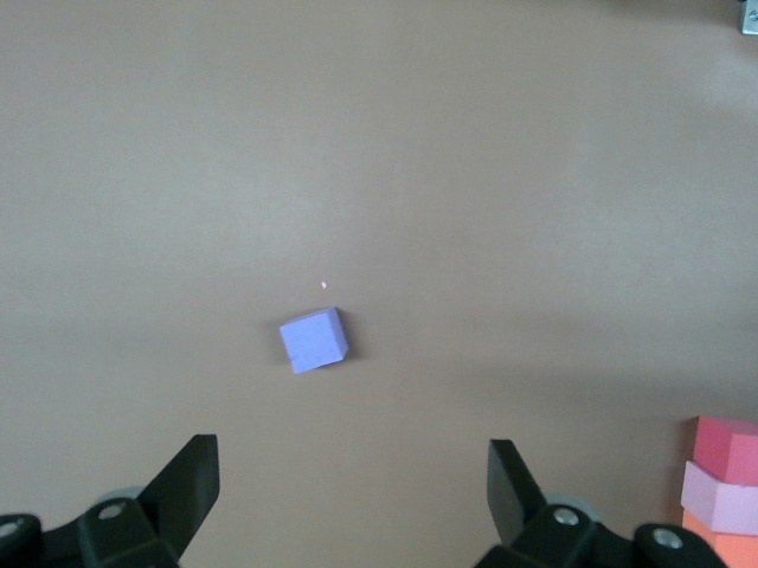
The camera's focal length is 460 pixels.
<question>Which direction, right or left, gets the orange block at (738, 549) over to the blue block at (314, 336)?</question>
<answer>Left</answer>
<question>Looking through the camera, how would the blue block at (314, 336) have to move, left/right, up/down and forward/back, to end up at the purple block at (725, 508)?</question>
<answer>479 mm to the right, 199 mm down, 11 mm back</answer>
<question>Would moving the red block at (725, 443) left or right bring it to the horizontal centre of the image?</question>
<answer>Left</answer>
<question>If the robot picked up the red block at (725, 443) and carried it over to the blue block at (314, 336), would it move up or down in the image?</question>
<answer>Up</answer>
